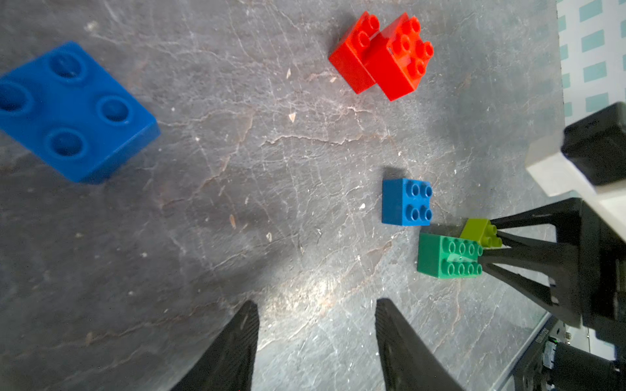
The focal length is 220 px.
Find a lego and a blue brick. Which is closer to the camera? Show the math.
Lego: at (448, 255), depth: about 18.0 cm
Blue brick: at (407, 194), depth: about 15.6 cm
Compare the depths: 15.6 < 18.0
Closer: blue brick
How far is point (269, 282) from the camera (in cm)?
12.2
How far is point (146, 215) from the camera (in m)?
0.094
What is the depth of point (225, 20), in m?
0.114
